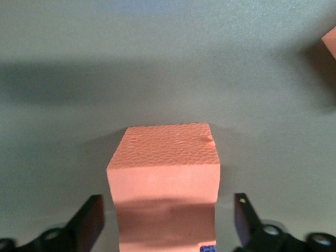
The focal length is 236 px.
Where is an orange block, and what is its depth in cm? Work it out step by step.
Position in the image: (163, 178)
Edge pixels: (111, 193), (218, 188)
Apparent size = √((218 - 111)² + (193 - 188)²) = 107 px
Actual size ≈ 5.6 cm
Distance = focal length · actual size / apparent size = 236 · 5.6 / 107 = 12.4 cm
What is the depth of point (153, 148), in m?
0.14
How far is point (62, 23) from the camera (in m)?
0.15
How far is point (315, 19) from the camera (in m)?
0.15
